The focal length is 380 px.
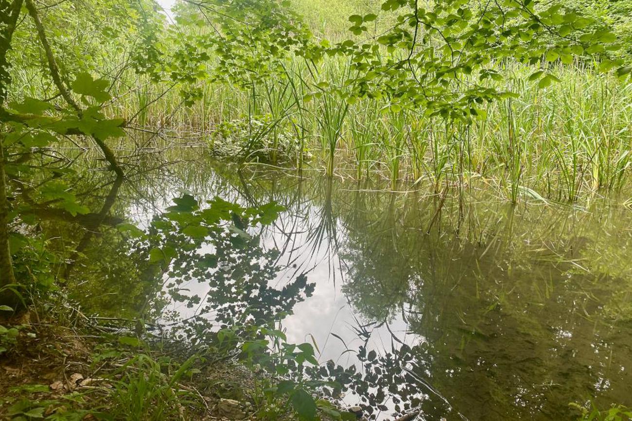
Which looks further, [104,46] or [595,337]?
[104,46]

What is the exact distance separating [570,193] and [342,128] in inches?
104

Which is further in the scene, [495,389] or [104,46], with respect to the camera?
[104,46]

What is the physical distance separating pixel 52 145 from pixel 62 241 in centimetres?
417

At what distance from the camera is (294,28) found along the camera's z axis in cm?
238

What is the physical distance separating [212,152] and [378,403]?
4.53m

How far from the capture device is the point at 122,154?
15.9 feet

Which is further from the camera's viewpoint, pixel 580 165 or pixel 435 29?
pixel 580 165

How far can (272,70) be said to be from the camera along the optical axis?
11.1ft

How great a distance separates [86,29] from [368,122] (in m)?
2.94

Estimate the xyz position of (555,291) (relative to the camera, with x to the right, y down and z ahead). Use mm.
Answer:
(1117, 379, 1763)

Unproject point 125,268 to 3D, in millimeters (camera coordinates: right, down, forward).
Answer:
(-861, 261, 1714)

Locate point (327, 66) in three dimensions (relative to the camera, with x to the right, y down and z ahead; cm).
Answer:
(14, -171, 451)

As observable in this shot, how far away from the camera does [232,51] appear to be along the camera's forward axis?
3.44 metres

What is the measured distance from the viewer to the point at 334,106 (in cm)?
404

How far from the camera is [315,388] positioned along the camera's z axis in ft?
3.52

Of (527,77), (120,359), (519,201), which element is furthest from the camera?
(527,77)

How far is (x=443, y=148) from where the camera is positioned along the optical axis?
317 centimetres

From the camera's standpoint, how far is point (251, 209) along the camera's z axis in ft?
4.79

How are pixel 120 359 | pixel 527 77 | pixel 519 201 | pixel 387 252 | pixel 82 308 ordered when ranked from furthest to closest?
1. pixel 527 77
2. pixel 519 201
3. pixel 387 252
4. pixel 82 308
5. pixel 120 359

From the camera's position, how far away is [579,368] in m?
1.24

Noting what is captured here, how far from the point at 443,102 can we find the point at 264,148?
3.08m

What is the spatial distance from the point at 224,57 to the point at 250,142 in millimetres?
1521
